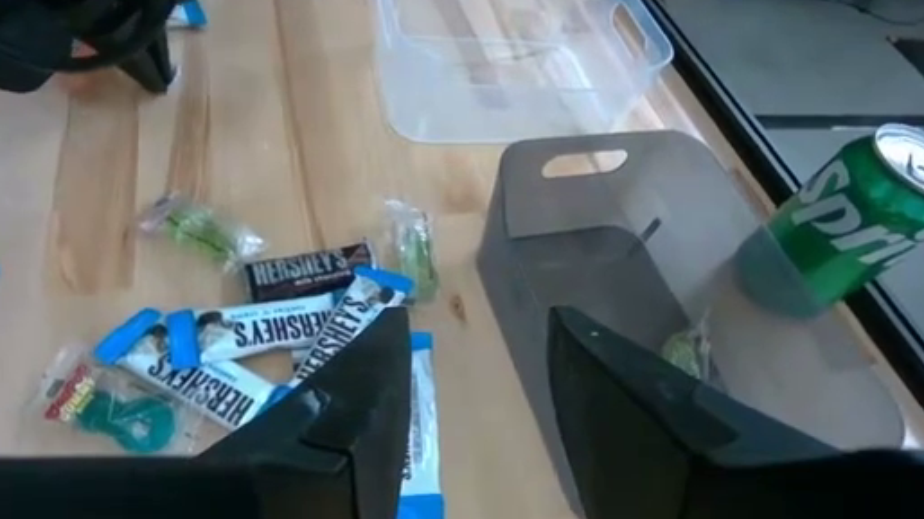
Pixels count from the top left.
How far to the side of the end effector does the can lie? Answer in cm. Return JSON. Count right as positive.

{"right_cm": 21.8}

With 10 cm more along my pointing direction, would I still be short of the can? Return JSON.

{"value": true}

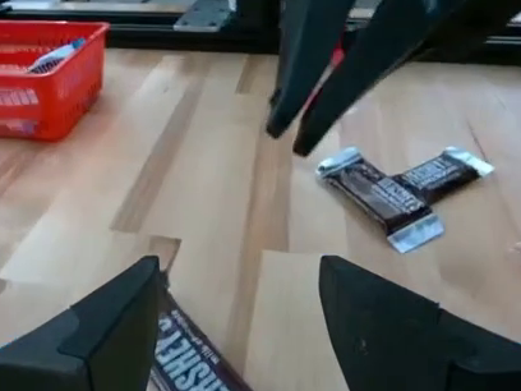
How far to the side of the end effector does the dark brown candy bar at pixel (409, 221) lie? Answer in cm. Return JSON. Use signs: + is right.

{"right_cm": 9.9}

With 6 cm more along my pointing direction, would I still be short of the dark brown candy bar at pixel (409, 221)? Return JSON.

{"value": true}

